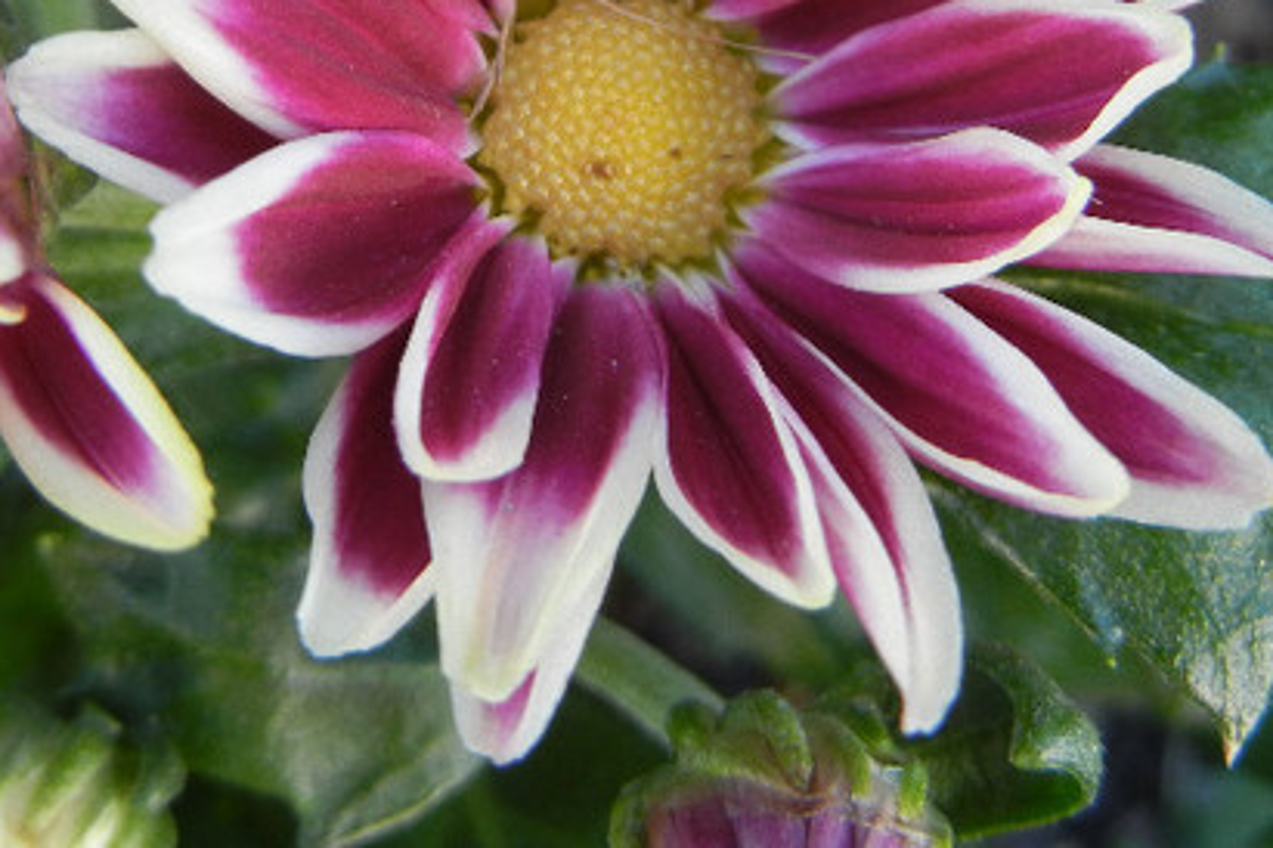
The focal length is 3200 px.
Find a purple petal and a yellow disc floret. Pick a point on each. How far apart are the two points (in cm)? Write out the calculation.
Purple petal: pixel (871, 524), depth ≈ 14.3 cm
Yellow disc floret: pixel (624, 128), depth ≈ 15.8 cm
Offset across the image ≈ 2.0 cm
Depth offset = 15.8 − 14.3 = 1.5 cm
Total distance = √(offset across the image² + depth offset²) = √(2.0² + 1.5²) = 2.5 cm
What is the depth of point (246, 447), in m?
0.20
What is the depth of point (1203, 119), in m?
0.18
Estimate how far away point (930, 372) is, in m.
0.15
